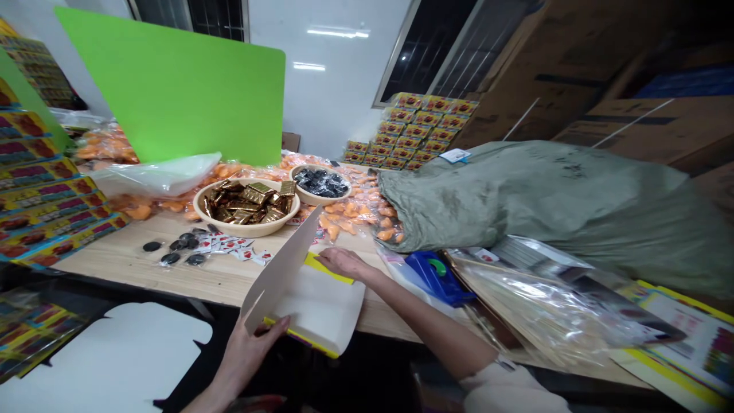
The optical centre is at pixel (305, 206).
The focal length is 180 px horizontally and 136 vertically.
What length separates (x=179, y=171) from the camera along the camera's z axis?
62.2 cm

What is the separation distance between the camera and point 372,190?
0.87 metres

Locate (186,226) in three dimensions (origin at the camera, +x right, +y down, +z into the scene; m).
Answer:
(-0.354, 0.080, 0.533)

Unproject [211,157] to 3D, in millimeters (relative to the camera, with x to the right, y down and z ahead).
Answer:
(-352, -243, 672)

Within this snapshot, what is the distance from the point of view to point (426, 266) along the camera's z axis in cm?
44.0

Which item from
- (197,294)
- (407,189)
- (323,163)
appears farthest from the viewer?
(323,163)

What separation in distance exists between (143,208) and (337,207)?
60.7 centimetres

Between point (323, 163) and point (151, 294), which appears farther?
point (323, 163)

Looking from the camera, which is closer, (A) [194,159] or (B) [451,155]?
(A) [194,159]

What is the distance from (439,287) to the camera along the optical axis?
41.3cm

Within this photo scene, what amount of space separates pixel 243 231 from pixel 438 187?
0.75m

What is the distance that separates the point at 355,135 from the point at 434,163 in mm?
1247

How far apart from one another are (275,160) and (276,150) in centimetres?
6.2

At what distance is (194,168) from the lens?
627 mm

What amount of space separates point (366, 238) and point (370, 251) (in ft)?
0.18

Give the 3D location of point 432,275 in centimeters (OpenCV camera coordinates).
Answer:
(30.1, 21.7, 42.6)

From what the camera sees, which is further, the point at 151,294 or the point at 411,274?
the point at 151,294

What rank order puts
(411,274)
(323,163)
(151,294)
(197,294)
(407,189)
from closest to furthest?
(197,294), (411,274), (151,294), (407,189), (323,163)

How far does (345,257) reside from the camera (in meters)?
0.37

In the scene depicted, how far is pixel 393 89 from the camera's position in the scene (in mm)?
1705

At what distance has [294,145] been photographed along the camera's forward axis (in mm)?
2017

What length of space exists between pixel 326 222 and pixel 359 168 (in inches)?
28.56

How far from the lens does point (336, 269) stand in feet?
1.19
